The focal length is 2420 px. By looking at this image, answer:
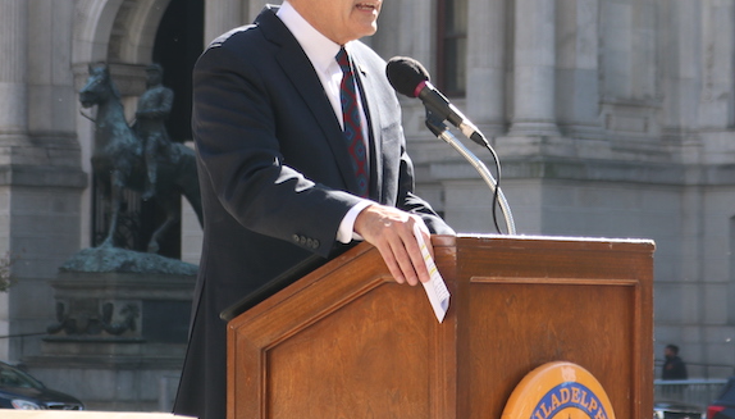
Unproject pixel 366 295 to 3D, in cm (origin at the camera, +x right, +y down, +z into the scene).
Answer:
(0, 19, 545)

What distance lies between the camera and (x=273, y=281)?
18.8 feet

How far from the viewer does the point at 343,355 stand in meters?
5.51

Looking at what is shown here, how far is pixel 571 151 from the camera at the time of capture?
46.4 meters

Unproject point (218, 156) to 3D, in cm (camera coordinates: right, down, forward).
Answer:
(-37, -13, 602)

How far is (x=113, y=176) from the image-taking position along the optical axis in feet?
131

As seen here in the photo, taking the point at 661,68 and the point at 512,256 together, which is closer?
the point at 512,256

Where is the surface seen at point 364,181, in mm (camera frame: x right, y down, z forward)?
(-8, -73, 6305)

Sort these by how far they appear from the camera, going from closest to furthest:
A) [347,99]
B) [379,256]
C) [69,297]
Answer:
[379,256] < [347,99] < [69,297]

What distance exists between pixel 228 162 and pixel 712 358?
1682 inches

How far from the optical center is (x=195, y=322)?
20.8 feet

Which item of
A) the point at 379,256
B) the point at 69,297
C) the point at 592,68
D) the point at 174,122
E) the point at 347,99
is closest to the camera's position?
the point at 379,256

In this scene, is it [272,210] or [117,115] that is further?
[117,115]

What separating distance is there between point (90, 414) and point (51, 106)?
4145 centimetres

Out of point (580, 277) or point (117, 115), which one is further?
point (117, 115)

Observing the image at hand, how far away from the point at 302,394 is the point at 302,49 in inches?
41.3

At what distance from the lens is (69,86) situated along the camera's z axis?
5483cm

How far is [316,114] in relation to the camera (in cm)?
624

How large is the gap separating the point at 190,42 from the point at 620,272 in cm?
5177

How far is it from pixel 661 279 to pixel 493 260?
42.7m

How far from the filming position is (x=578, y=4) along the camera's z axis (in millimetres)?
47002

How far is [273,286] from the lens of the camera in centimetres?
570

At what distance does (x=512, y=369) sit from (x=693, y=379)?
38315 mm
